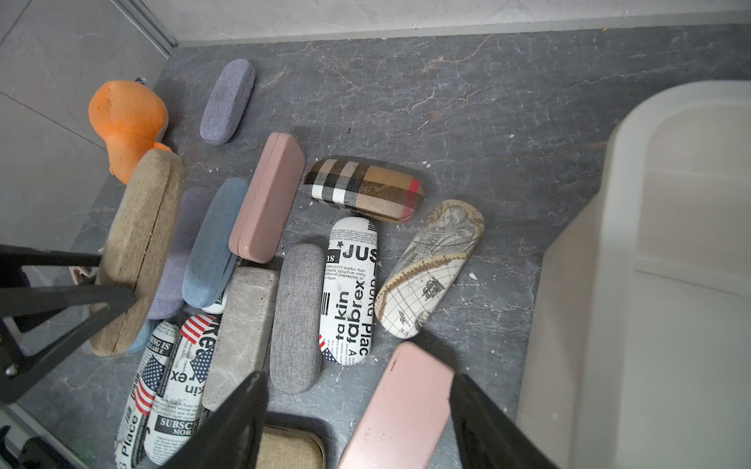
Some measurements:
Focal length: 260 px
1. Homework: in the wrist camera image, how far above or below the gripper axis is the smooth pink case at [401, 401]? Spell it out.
Down: sixteen centimetres.
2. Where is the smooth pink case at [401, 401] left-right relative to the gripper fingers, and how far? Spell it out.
Right: four centimetres.
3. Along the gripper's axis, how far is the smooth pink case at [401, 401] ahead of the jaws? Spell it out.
Ten centimetres.
